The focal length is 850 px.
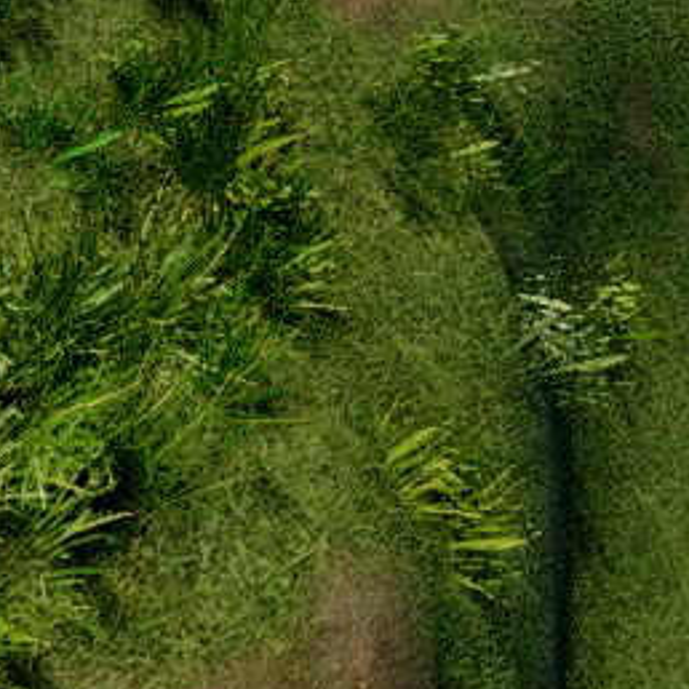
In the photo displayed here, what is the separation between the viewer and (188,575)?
10.6 ft

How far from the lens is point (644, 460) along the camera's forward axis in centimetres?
689

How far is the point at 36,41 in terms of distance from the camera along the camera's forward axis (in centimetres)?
382

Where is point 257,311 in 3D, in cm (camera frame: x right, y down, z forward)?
(-39, -16, 373)

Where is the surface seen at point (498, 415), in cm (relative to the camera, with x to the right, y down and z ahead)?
(75, 31, 492)

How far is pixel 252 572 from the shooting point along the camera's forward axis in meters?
3.38

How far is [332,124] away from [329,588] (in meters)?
2.40

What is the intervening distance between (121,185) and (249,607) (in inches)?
73.1

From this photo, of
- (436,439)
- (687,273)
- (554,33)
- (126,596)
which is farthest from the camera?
(687,273)

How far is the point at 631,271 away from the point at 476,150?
2.41m

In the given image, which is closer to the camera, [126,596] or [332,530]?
[126,596]

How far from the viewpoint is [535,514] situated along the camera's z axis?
5.13m

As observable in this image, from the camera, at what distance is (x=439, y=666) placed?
4.07 m

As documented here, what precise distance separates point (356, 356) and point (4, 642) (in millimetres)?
2080

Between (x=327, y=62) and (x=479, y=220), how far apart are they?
1.26m

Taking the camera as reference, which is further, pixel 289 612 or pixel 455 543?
pixel 455 543

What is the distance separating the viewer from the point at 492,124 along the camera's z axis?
18.4 feet

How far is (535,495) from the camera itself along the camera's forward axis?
16.9 feet

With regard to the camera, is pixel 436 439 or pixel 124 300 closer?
pixel 124 300

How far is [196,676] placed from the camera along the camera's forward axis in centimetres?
315

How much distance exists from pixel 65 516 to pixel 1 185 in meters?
1.42

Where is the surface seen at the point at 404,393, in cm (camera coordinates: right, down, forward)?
(26, 20, 449)

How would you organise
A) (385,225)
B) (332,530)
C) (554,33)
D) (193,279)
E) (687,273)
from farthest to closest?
(687,273) → (554,33) → (385,225) → (332,530) → (193,279)
